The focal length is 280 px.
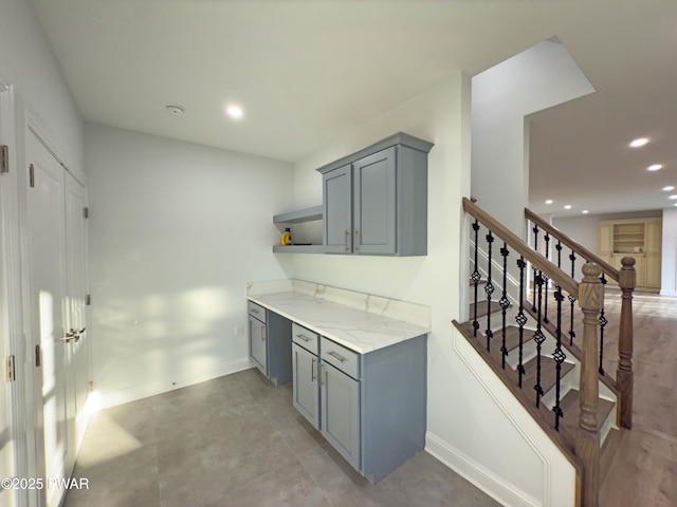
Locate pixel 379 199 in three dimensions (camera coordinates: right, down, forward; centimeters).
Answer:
(30, -39, 200)

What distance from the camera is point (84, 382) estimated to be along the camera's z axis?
7.59 feet

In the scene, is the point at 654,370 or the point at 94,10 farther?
the point at 654,370

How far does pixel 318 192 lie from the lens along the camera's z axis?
3281 mm

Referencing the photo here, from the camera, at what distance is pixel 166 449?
82.7 inches

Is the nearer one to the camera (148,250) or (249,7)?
(249,7)

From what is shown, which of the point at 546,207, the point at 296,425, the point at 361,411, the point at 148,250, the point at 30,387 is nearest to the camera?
the point at 30,387

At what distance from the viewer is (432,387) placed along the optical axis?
2.05 metres

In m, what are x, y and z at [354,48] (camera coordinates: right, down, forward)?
(0.10, -1.22, 1.64)

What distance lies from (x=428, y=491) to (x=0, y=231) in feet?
8.26

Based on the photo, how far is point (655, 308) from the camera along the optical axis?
245 inches

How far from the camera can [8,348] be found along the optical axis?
42.6 inches

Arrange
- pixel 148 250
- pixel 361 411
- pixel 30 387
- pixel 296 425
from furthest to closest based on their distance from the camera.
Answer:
pixel 148 250
pixel 296 425
pixel 361 411
pixel 30 387

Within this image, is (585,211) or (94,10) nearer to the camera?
(94,10)

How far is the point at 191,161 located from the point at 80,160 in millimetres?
920

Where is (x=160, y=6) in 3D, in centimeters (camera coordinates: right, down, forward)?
(-87, -121, 135)

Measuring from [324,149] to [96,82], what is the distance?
1962 millimetres

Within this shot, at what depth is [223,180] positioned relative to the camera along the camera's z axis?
3.24 m

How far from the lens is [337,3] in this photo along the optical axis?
52.5 inches

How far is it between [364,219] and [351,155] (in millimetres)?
521

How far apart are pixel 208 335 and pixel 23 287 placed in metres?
2.14

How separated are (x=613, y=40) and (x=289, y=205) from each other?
10.4ft

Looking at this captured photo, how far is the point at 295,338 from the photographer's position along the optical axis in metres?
2.35
